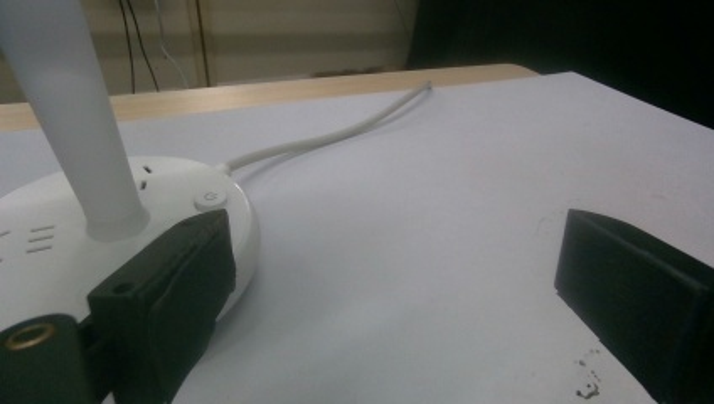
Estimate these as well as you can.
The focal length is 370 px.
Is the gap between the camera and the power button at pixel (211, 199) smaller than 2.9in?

no

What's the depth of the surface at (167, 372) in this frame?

~6.1cm

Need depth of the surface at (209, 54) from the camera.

~129.3cm

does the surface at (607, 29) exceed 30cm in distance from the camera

yes

